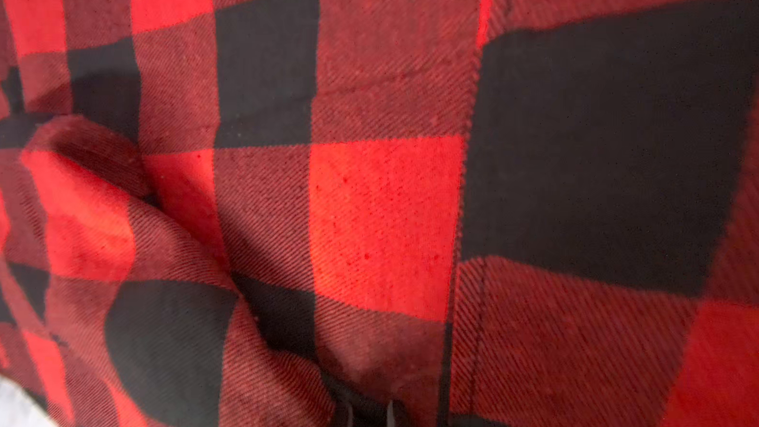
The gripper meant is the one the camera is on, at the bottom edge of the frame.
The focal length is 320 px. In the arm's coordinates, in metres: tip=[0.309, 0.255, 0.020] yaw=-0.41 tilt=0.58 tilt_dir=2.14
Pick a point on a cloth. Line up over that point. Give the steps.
Cloth: pixel (460, 186)
Where the gripper would land: (368, 421)
Gap right in the picture ~ 0.024 m
Gap up in the picture ~ 0.064 m
Picture right, in the arm's axes = (cos(yaw), sin(yaw)) = (cos(-0.41), sin(-0.41)) = (0.917, -0.399)
Picture up, in the arm's axes = (-sin(yaw), cos(yaw)) = (0.399, 0.917)
Move = gap right * picture right + gap up * picture up = 0.024 * (0.917, -0.399) + 0.064 * (0.399, 0.917) = (0.048, 0.049) m
New position = tip + move = (0.309, 0.255) + (0.048, 0.049) = (0.357, 0.304) m
Distance to move = sqrt(0.048**2 + 0.049**2) = 0.069 m
Lined up before the move (within 0.02 m)? 0.069 >= 0.02, so no
